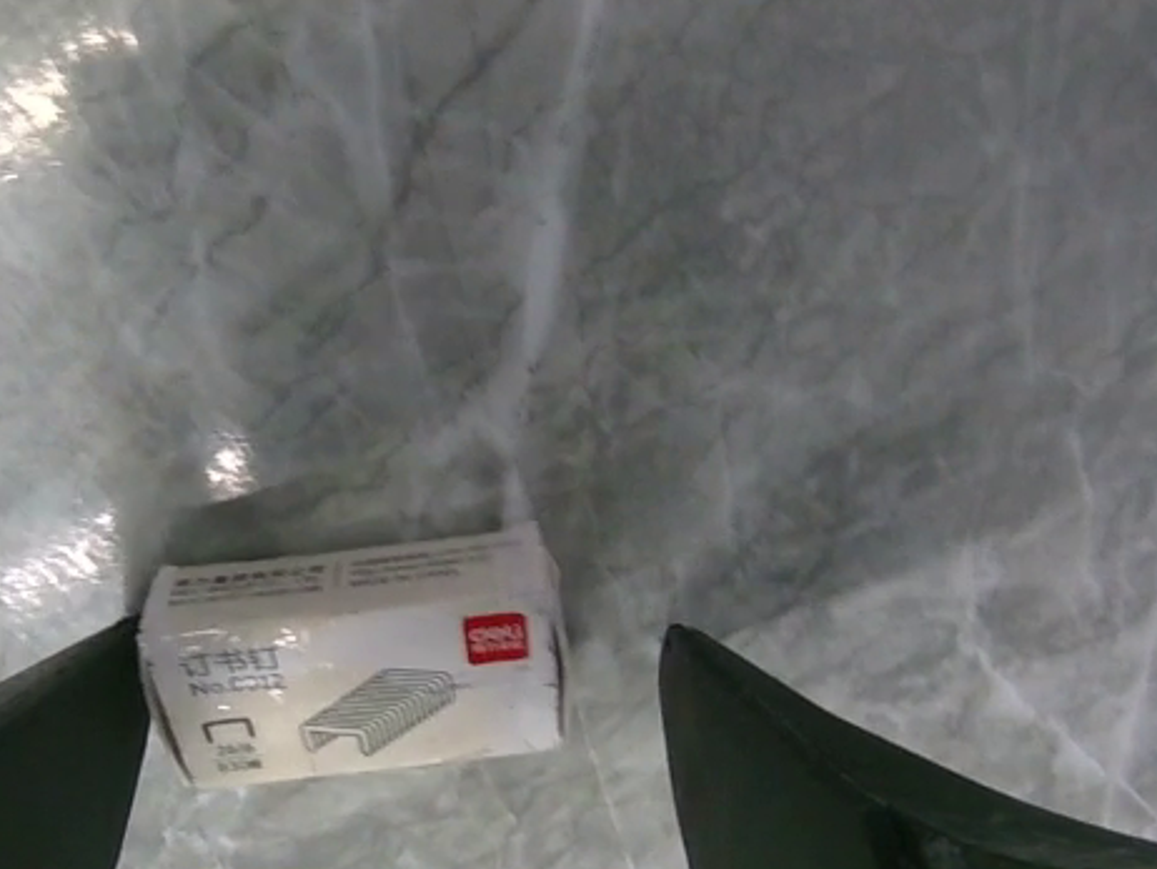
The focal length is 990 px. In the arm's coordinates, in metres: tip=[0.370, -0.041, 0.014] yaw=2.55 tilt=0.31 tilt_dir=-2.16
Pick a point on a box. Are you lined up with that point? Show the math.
Box: pixel (414, 652)
Going straight down, the gripper lands at: (401, 643)
Error right in the picture ≈ 0.003 m
Error up in the picture ≈ 0.010 m
Picture right, in the arm's axes = (cos(yaw), sin(yaw)) = (cos(2.55), sin(2.55)) = (-0.830, 0.558)
Picture up, in the arm's axes = (-sin(yaw), cos(yaw)) = (-0.558, -0.830)
Move = error right × picture right + error up × picture up = 0.003 × (-0.830, 0.558) + 0.010 × (-0.558, -0.830) = (-0.008, -0.007) m
New position = tip + move = (0.370, -0.041) + (-0.008, -0.007) = (0.362, -0.048) m
Distance to move = √((-0.008)² + (-0.007)²) = 0.011 m
Lined up (within 0.02 m)? 0.011 < 0.02, so yes
